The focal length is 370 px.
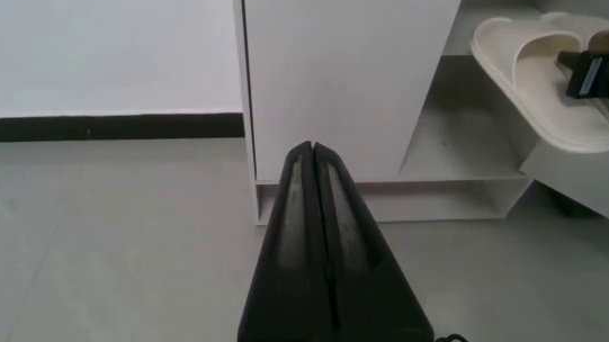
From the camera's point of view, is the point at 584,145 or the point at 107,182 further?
the point at 107,182

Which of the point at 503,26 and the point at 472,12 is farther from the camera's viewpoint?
the point at 472,12

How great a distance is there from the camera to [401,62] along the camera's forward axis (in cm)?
38.1

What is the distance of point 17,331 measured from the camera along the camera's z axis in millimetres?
469

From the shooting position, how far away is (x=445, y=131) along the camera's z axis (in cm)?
58.9

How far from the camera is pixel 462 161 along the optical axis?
561mm

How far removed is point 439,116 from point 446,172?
0.110m

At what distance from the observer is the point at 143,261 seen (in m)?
0.541

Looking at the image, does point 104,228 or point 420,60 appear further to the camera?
point 104,228

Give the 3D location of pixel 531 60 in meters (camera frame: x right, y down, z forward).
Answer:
(0.204, -0.100, 0.340)

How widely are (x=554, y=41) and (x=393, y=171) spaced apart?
0.237 metres

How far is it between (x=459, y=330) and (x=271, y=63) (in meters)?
0.453

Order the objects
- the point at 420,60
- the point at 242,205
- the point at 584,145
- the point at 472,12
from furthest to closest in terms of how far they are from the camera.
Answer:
the point at 242,205 → the point at 472,12 → the point at 420,60 → the point at 584,145

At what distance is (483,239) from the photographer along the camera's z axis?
24.54 inches

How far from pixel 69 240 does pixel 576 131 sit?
65.4 centimetres

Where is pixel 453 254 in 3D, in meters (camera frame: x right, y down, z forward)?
(0.236, 0.135, 0.601)

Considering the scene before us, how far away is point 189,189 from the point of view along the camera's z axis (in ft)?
2.038

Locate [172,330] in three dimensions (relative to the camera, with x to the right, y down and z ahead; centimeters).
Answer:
(-18.1, 21.8, 48.8)

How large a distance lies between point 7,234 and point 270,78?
51.2 cm

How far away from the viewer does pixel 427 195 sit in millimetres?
644

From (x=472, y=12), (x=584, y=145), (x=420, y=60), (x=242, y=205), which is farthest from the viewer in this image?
(x=242, y=205)

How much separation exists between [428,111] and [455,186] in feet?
0.474

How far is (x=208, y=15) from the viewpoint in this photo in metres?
0.533
